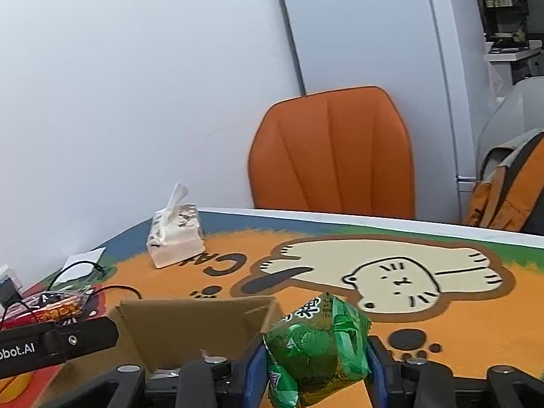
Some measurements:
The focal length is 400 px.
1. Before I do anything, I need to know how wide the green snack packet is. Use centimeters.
3.9
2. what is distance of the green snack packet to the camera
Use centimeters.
12.1
